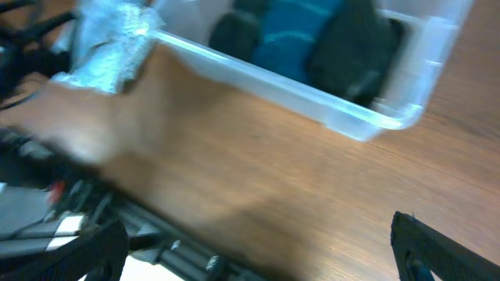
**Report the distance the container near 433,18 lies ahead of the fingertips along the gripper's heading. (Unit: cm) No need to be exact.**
30 cm.

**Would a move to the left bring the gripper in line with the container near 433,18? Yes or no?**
No.

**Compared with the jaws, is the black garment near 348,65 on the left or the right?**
Right.

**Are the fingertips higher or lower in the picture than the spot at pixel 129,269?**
Higher.

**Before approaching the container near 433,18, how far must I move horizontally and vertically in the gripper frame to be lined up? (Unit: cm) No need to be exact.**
Right 24 cm, up 8 cm.

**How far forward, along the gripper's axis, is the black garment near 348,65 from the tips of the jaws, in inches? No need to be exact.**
11 in.

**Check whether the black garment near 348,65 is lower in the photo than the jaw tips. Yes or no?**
No.

